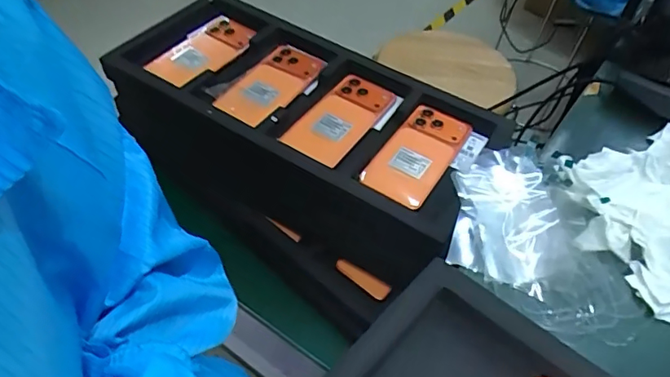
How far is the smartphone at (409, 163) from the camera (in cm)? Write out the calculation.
Opposite edges: (445, 113), (386, 196)
Actual span parallel to the image plane: about 12.0 cm
Span in the image = sqrt((445 - 386)^2 + (196 - 113)^2) = 102 px
Focal length: about 520 px
Distance = focal length * actual span / span in the image = 520 * 12.0 / 102 = 61.2 cm
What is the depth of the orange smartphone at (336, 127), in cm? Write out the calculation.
Opposite edges: (373, 83), (305, 155)
Actual span parallel to the image plane: about 12.3 cm
Span in the image = sqrt((373 - 305)^2 + (155 - 83)^2) = 99 px
Distance = focal length * actual span / span in the image = 520 * 12.3 / 99 = 64.6 cm
